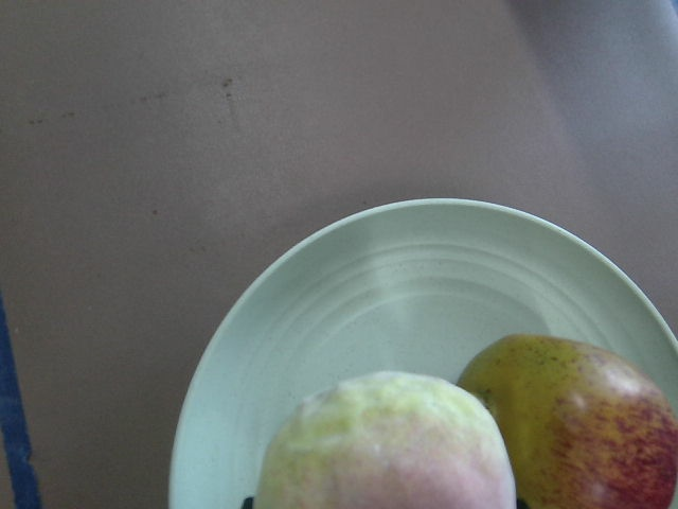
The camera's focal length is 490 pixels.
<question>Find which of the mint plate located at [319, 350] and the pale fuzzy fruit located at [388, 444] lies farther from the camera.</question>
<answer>That would be the mint plate.</answer>
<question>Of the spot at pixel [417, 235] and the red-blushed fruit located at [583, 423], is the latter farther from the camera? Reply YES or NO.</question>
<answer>NO</answer>
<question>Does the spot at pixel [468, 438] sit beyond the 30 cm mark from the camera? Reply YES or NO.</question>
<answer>NO</answer>
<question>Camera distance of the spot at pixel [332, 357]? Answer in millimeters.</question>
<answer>That's 220 mm.</answer>
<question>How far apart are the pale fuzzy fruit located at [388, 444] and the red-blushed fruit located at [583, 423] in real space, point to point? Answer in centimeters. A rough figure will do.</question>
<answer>Straight line: 7 cm.</answer>
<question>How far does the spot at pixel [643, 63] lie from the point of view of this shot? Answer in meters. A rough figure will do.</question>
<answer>0.28 m, roughly.</answer>
